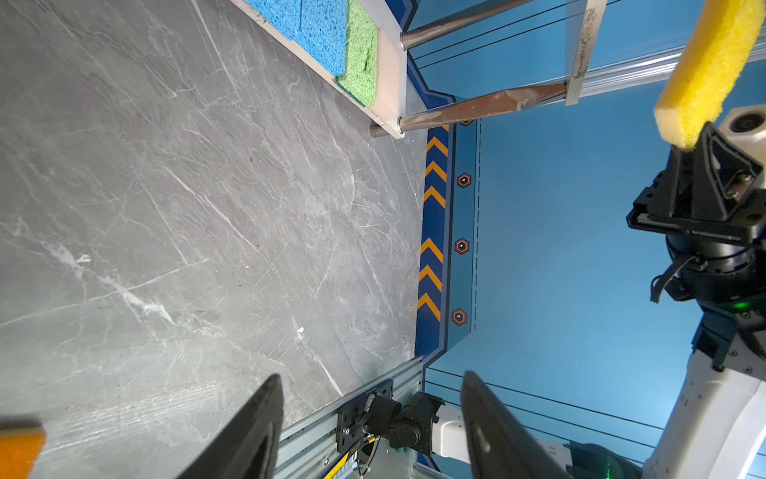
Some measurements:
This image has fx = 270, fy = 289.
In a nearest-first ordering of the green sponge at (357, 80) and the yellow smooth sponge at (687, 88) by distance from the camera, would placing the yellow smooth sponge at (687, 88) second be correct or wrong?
wrong

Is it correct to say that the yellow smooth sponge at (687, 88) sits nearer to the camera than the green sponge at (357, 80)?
yes

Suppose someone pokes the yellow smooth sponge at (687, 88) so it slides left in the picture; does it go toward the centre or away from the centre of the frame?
toward the centre

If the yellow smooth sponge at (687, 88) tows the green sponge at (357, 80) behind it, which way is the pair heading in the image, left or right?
right

